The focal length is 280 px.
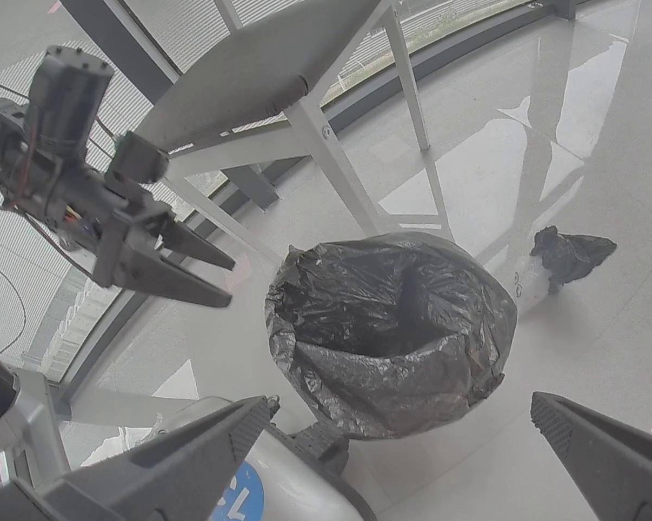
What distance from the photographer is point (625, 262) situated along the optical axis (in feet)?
1.10

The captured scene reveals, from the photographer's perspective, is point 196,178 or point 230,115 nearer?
point 230,115

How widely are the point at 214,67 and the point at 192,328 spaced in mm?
698

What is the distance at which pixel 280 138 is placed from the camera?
0.29 metres

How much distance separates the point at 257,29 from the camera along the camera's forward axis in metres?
0.40

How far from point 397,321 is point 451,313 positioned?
89 millimetres

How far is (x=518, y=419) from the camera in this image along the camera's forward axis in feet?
1.16

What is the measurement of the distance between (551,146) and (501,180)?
0.591 feet

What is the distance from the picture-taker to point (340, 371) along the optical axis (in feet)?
0.83

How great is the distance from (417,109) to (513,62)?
1.775ft

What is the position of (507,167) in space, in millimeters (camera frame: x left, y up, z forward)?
(-421, 229, 551)

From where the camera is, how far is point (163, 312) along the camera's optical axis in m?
0.93

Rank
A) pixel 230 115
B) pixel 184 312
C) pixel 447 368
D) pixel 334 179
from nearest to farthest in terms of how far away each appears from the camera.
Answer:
pixel 447 368, pixel 230 115, pixel 334 179, pixel 184 312

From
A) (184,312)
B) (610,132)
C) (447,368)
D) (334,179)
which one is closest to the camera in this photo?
(447,368)

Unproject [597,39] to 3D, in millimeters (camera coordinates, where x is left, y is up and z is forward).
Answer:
(-981, 892, 559)

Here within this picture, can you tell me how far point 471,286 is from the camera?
0.25 meters

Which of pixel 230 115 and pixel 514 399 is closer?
pixel 230 115

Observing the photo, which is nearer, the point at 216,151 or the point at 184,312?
the point at 216,151

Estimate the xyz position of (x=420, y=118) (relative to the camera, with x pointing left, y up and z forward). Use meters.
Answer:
(-0.214, 0.348, 0.603)

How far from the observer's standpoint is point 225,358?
0.71 meters

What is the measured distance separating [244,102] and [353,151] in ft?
2.04

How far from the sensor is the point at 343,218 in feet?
2.35

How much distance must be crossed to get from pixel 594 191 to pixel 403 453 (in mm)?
679
